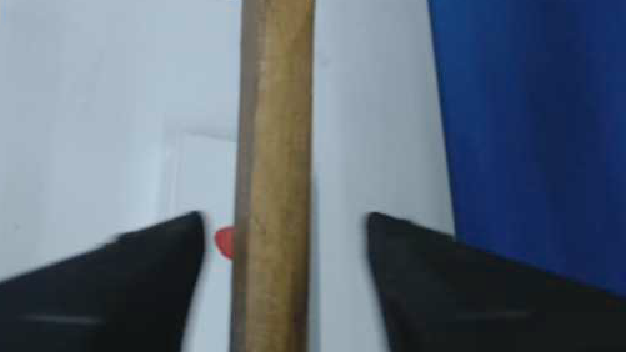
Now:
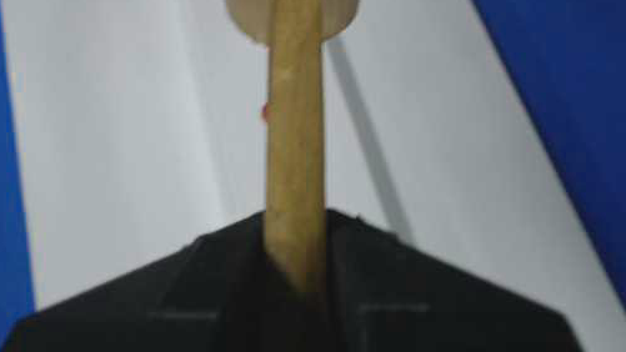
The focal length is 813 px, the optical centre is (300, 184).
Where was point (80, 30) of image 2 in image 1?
[44, 179]
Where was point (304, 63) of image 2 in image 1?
moved
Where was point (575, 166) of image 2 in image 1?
out of view
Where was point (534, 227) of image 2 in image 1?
out of view
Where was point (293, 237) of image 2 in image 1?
moved
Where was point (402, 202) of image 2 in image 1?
out of view
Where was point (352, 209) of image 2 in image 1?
out of view
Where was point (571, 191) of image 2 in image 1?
out of view
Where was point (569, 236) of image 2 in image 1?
out of view
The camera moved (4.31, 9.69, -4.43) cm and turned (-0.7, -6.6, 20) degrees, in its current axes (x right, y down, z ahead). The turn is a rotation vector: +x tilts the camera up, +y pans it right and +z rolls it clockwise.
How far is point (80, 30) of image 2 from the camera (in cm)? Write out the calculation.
Same point in image 1: (44, 179)
Lens distortion: small
Corrected for the turn = (44, 179) rotated by (0.7, 6.6, -20) degrees = (154, 239)
Shift in y = 239 − 30 = 209 px
Pixels from centre = 239 − 184 = 55 px
Depth = (focal length × move down − pixels from centre × move ahead) ÷ shift = (813 × 9.69 − 55 × (-4.43)) ÷ 209 = (7877.97 − (-243.65)) ÷ 209 = 8121.62 ÷ 209 = 38.9 cm
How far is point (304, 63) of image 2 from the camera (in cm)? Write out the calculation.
Same point in image 1: it moved, so can't triangulate
Depth ≈ 13.6 cm
